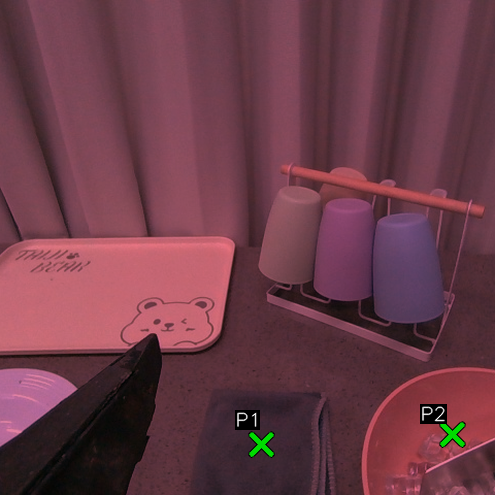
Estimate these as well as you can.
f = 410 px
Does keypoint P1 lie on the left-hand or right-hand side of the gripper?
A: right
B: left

B

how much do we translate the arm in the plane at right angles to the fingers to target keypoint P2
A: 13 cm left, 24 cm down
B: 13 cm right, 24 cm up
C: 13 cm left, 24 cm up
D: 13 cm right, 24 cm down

D

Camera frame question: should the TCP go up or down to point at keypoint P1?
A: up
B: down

B

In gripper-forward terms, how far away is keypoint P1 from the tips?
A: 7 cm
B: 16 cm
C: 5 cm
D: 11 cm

B

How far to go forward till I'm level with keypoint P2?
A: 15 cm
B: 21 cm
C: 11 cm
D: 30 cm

A

